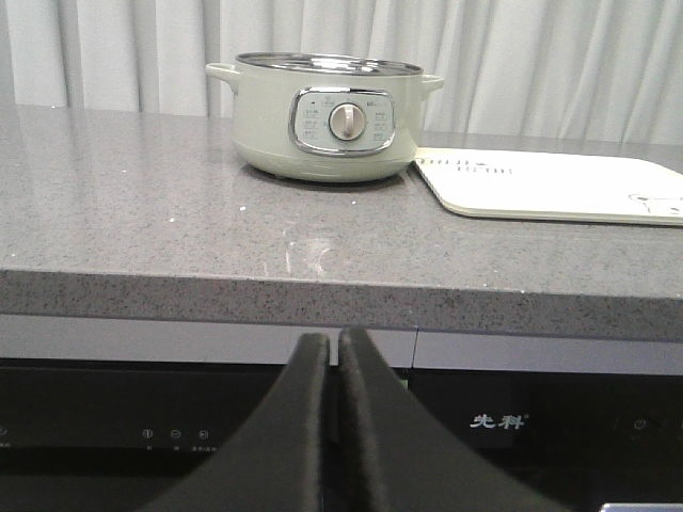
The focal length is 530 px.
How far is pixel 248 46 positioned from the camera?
0.953m

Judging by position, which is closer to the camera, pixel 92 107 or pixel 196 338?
pixel 196 338

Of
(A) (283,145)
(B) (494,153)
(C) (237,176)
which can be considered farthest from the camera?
(B) (494,153)

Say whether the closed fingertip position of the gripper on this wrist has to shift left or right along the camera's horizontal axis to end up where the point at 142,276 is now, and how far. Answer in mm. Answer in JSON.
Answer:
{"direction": "left", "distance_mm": 146}

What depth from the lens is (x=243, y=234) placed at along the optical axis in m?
0.491

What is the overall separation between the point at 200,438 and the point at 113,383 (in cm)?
9.3

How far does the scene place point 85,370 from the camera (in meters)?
0.446

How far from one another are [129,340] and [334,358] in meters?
0.170

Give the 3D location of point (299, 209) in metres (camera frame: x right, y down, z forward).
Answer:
(-0.033, -0.024, 0.560)

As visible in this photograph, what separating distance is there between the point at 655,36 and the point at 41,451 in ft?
3.709

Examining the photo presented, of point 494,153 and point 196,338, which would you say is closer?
point 196,338

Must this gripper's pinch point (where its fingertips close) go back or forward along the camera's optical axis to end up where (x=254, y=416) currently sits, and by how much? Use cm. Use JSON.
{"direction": "back", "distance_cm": 3.9}

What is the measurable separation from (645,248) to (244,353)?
398 millimetres

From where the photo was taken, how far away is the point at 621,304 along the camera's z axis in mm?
429

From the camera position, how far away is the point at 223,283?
0.414m

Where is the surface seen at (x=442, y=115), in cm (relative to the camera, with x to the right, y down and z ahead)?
(21.4, -22.4, 101.1)

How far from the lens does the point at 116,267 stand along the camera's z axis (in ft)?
1.364

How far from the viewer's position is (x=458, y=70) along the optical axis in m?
0.987

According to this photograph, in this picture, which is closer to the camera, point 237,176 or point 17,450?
point 17,450

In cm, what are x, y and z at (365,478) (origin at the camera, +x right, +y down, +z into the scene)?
(0.5, 3.4, 7.4)

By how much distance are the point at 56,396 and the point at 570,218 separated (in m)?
0.536

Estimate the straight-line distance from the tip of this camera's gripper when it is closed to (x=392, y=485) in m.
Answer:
0.059

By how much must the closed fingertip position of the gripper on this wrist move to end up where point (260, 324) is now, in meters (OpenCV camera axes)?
(-0.057, 0.046, 0.311)

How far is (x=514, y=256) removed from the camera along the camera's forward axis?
0.483 m

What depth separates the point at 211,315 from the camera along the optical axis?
16.74 inches

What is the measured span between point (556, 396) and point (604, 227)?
19.6 centimetres

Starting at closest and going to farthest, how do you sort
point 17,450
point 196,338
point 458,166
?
point 196,338 → point 17,450 → point 458,166
